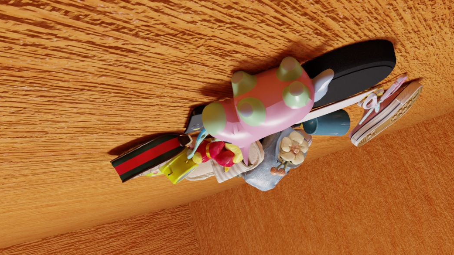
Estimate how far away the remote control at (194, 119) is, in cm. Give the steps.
Edges: (202, 105), (192, 132)
Physical span parallel to the image plane ≈ 5.4 cm
Span in pixels = sqrt((202 - 192)^2 + (132 - 105)^2) = 29 px
Focal length ≈ 400 px
Distance = focal length * physical span / span in pixels = 400 * 5.4 / 29 = 74.5 cm
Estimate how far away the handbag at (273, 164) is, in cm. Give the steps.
Edges: (301, 129), (261, 190)
Physical span parallel to the image plane ≈ 19.1 cm
Span in pixels = sqrt((301 - 261)^2 + (190 - 129)^2) = 73 px
Distance = focal length * physical span / span in pixels = 400 * 19.1 / 73 = 104.7 cm
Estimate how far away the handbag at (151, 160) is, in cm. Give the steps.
Edges: (117, 173), (190, 136)
Physical span parallel to the image plane ≈ 17.3 cm
Span in pixels = sqrt((190 - 117)^2 + (173 - 136)^2) = 82 px
Distance = focal length * physical span / span in pixels = 400 * 17.3 / 82 = 84.4 cm
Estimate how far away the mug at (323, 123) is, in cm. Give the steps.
Edges: (306, 132), (349, 117)
Physical span parallel to the image plane ≈ 12.6 cm
Span in pixels = sqrt((349 - 306)^2 + (132 - 117)^2) = 46 px
Distance = focal length * physical span / span in pixels = 400 * 12.6 / 46 = 109.6 cm
